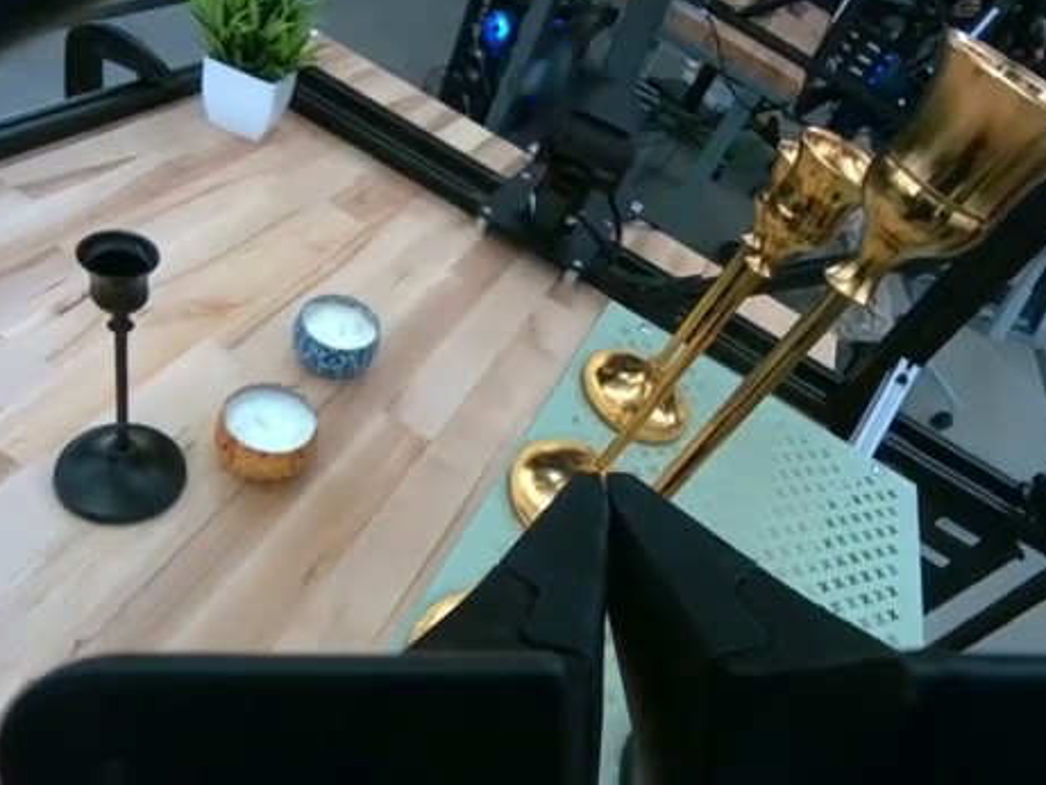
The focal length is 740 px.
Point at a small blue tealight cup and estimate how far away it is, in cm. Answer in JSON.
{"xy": [336, 327], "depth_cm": 57.3}
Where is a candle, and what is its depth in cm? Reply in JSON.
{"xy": [266, 420], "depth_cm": 48.0}
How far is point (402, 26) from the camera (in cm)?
346.7
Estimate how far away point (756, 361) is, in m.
0.809
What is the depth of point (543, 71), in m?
2.307
